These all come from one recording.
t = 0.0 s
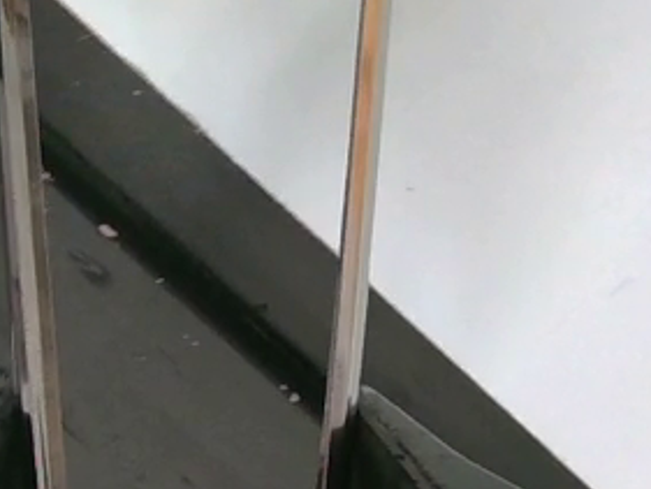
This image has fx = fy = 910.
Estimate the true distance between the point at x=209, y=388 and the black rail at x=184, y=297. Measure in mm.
About 31 millimetres
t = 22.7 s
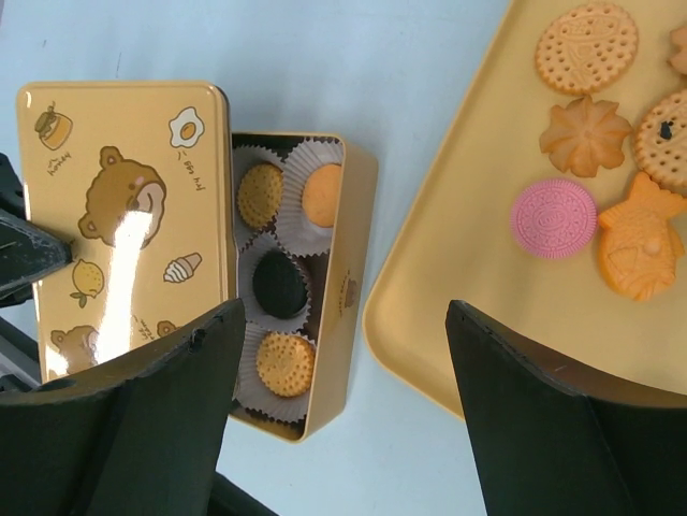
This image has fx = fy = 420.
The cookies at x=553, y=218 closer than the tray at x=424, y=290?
Yes
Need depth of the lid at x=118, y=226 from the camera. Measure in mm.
About 234 millimetres
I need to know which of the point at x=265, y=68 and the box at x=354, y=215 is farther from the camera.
The point at x=265, y=68
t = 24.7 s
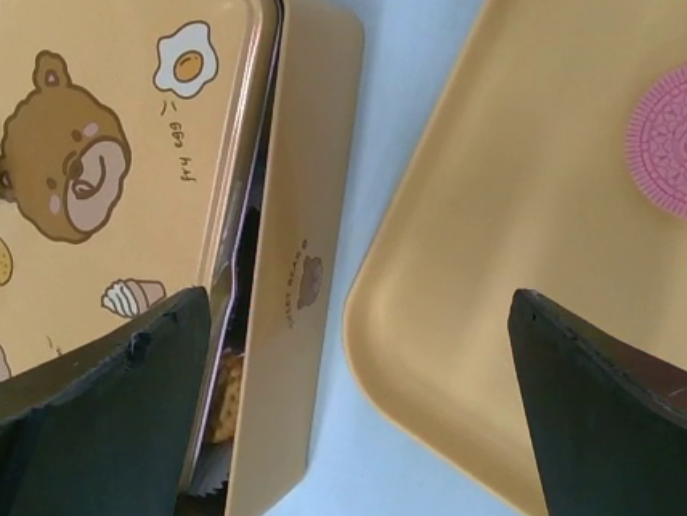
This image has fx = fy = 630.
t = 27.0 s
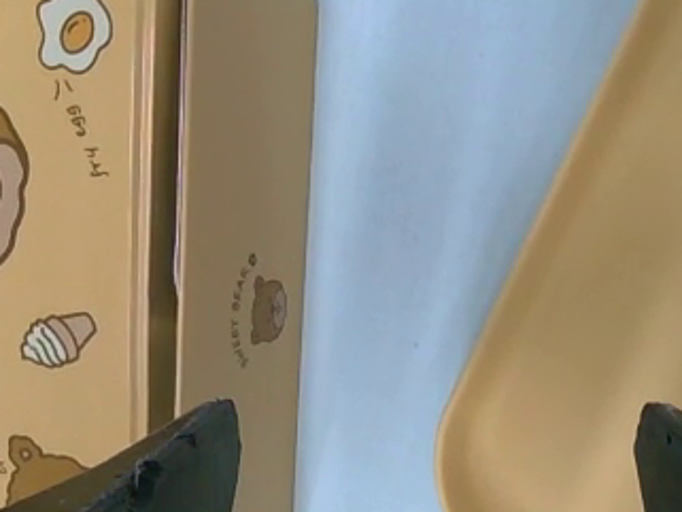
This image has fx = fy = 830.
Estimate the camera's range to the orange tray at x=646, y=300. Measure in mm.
About 191 millimetres
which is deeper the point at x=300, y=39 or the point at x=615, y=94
The point at x=300, y=39
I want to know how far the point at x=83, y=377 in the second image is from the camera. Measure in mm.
About 82 millimetres
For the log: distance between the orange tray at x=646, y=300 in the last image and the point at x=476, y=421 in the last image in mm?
About 54 millimetres
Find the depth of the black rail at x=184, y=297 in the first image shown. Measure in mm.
About 279 millimetres
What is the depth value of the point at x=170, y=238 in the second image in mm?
About 233 millimetres
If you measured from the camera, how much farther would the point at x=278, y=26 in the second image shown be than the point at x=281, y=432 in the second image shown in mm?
About 56 millimetres
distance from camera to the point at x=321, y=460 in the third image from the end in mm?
About 303 millimetres
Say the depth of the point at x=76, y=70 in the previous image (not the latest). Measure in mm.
About 185 millimetres
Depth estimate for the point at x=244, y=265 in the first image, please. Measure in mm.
About 281 millimetres
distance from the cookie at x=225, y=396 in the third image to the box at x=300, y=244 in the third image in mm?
About 53 millimetres
